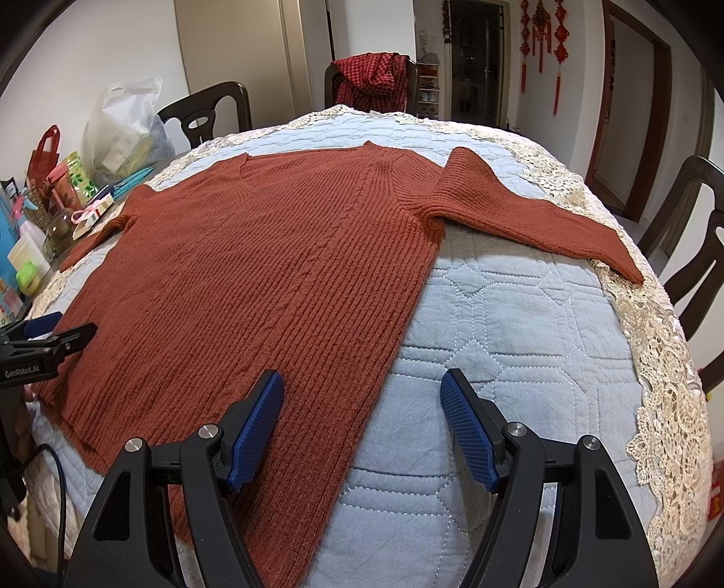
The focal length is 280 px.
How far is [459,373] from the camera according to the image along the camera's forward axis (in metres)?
0.106

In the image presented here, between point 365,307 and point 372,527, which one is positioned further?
point 365,307

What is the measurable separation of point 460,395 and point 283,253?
13.7cm

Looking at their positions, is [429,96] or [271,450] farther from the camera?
[429,96]

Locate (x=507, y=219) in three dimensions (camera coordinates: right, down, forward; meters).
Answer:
(0.111, -0.064, 0.183)

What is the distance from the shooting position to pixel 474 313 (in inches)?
5.65

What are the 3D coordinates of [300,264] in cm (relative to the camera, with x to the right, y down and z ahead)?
(-3.6, -2.4, 16.7)

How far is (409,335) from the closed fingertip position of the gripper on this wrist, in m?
0.032

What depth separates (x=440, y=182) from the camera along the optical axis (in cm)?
19.3

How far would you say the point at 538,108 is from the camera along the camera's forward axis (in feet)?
5.823

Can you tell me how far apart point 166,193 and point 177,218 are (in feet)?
0.383

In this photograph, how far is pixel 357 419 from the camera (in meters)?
0.106

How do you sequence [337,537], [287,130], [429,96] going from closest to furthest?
[337,537] → [287,130] → [429,96]

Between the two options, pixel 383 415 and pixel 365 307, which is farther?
pixel 365 307

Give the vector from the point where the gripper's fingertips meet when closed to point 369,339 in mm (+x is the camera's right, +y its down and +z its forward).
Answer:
(3, -20, 1)

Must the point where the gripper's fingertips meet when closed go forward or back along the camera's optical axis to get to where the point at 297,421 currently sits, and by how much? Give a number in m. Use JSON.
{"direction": "back", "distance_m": 0.023}

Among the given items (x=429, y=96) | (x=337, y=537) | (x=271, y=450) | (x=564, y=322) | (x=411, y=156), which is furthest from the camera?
(x=429, y=96)

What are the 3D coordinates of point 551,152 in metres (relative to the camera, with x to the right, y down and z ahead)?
(1.696, -1.347, 1.764)

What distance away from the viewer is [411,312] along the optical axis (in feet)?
0.461

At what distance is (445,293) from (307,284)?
0.258 ft

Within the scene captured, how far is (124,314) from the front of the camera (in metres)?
0.153

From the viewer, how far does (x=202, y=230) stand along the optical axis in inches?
8.50

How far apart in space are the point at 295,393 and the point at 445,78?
337.4cm

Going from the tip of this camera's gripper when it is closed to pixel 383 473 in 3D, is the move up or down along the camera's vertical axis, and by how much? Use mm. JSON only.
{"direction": "down", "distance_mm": 30}

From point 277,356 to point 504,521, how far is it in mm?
114

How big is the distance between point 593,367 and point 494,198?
0.148 meters

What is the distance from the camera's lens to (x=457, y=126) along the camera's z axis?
1.421 ft
